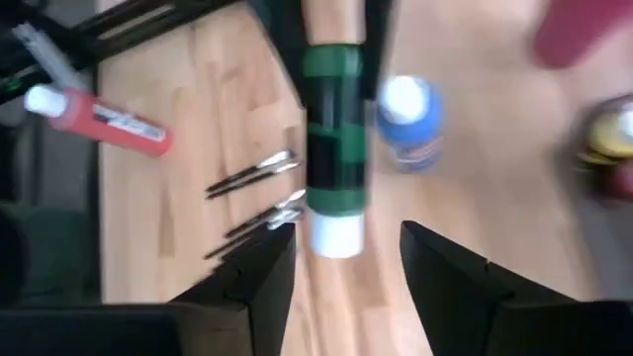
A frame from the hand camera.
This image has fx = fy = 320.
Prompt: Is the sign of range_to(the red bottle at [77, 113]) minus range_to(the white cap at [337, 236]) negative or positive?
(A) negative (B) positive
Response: (B)

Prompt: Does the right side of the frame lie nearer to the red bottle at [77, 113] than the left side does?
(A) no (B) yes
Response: (A)

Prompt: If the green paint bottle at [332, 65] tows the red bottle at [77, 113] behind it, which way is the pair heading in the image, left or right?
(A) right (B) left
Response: (A)

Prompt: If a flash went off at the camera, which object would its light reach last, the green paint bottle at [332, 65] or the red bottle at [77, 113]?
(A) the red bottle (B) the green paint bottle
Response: (A)

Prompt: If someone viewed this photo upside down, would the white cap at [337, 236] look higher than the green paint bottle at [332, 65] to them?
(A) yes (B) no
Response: (A)

